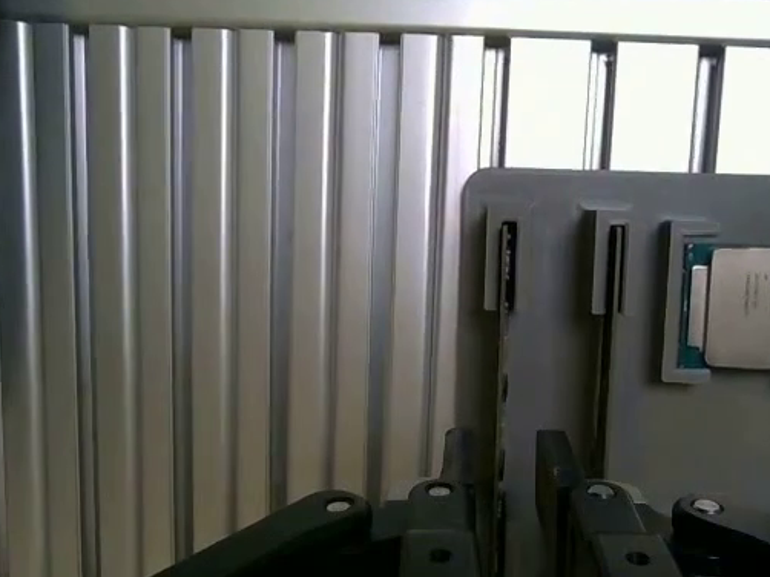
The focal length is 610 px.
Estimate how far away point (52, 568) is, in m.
0.254
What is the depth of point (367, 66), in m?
0.228
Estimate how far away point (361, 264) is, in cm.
23.6
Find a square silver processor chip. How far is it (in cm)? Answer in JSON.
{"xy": [763, 295], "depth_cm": 20.9}
